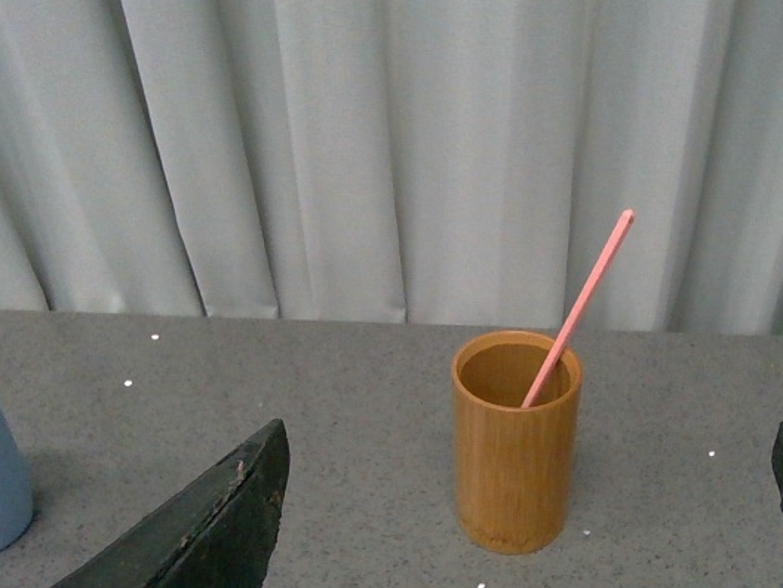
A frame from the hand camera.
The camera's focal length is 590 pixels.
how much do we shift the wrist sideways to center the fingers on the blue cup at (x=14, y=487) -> My estimate is 31.9 centimetres left.
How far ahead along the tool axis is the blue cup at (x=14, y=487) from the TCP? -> Around 20.4 centimetres to go.
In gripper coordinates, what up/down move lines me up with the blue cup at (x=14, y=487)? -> The gripper should go 23.8 centimetres down.
